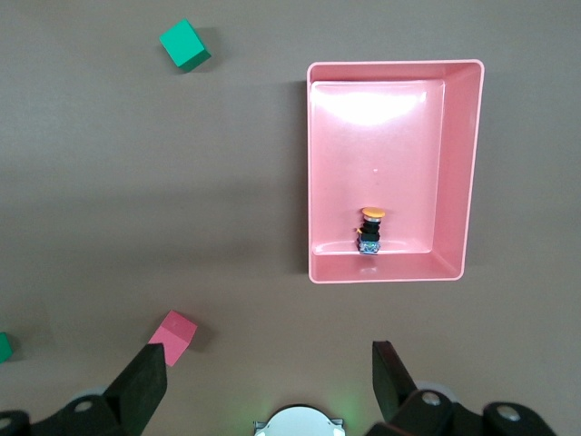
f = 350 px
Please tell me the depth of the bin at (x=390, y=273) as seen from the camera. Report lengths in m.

0.568 m from the camera.

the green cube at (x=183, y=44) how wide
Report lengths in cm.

I'd put it at 5.1 cm.

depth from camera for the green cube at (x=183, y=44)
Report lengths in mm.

509 mm from the camera.

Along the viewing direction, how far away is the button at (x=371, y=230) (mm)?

Around 600 mm.

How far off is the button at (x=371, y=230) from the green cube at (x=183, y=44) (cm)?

Roughly 41.2 cm in a straight line.

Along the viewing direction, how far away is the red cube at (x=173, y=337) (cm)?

Estimated at 61.6 cm.

